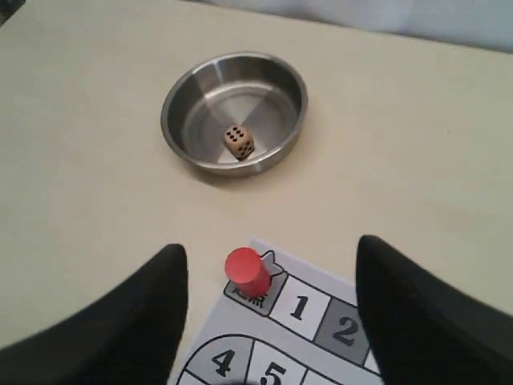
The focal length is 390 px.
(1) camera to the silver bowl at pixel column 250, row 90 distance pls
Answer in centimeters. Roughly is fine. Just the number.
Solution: 54
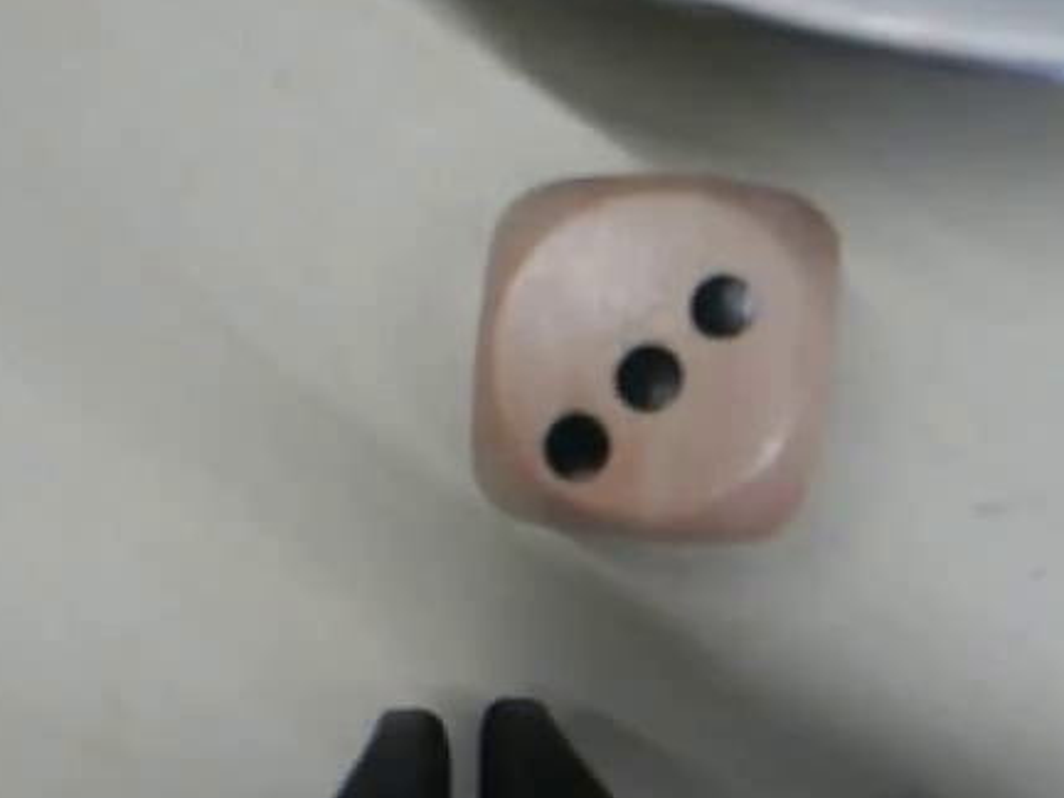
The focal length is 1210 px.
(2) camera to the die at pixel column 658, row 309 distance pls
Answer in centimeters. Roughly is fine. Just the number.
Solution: 10
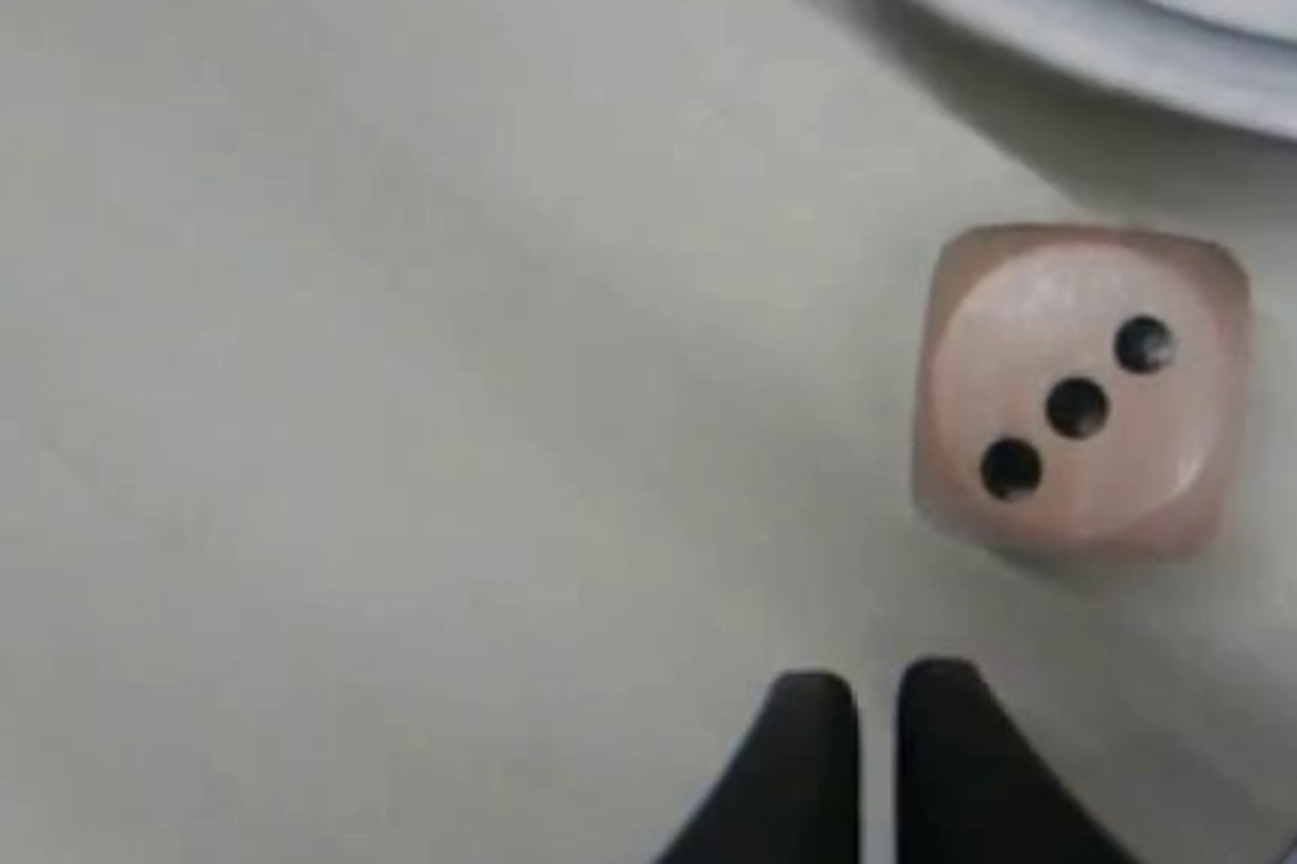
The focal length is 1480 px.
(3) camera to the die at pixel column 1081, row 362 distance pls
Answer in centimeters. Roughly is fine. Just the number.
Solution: 14
